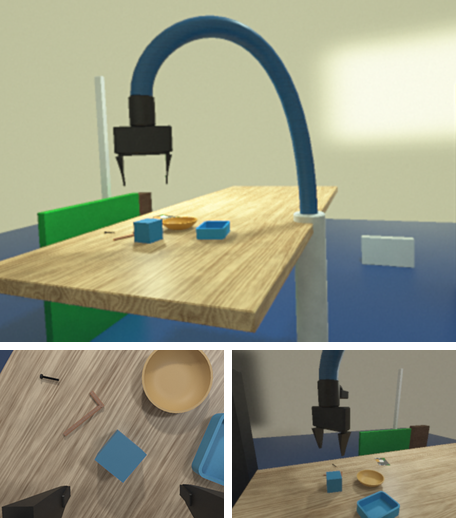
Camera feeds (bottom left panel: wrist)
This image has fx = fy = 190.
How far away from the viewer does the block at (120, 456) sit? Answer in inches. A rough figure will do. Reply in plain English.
From the lens, the block at (120, 456) is about 10 in away.

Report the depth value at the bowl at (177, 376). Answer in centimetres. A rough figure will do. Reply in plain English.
Seen from the camera, the bowl at (177, 376) lies at a depth of 29 cm.

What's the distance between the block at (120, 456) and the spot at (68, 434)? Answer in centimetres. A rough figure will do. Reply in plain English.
The segment joining the block at (120, 456) and the spot at (68, 434) has a length of 10 cm.

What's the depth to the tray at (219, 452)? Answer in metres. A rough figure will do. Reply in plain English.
From where the picture was taken, the tray at (219, 452) is about 0.30 m away.

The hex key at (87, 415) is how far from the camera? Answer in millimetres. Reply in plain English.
The distance from the camera to the hex key at (87, 415) is 290 mm.

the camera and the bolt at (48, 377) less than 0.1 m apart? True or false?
false

